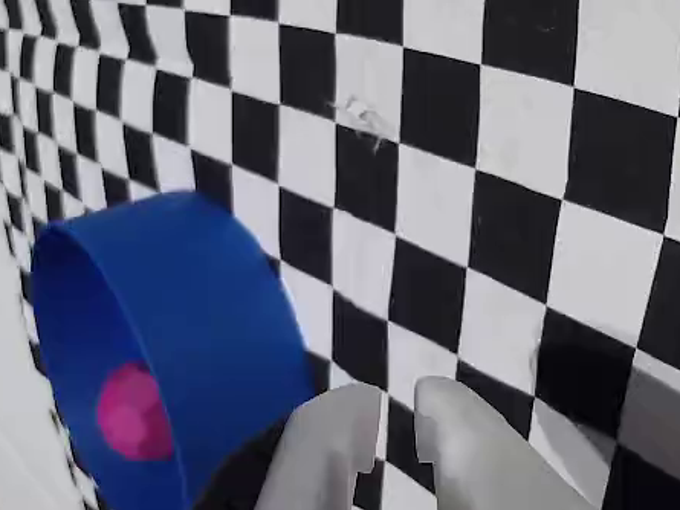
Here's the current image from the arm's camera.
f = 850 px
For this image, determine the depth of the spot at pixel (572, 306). 144 millimeters
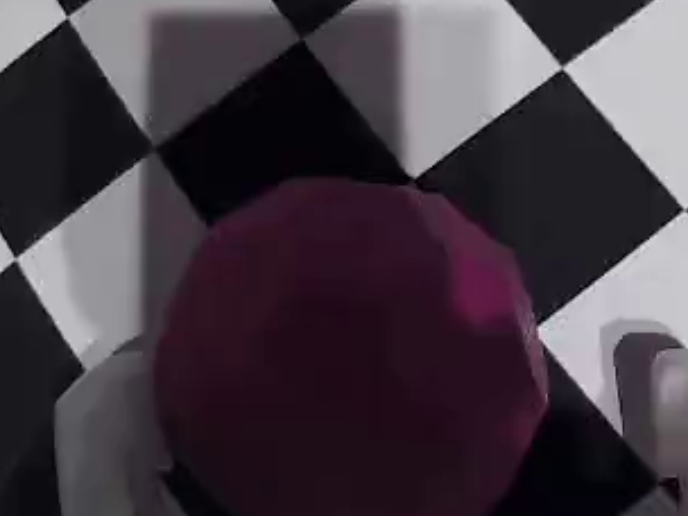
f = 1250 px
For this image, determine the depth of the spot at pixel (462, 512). 106 millimeters
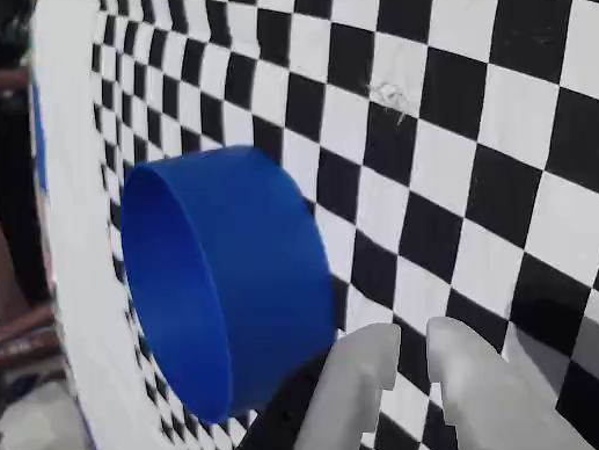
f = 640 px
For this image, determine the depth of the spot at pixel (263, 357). 197 millimeters
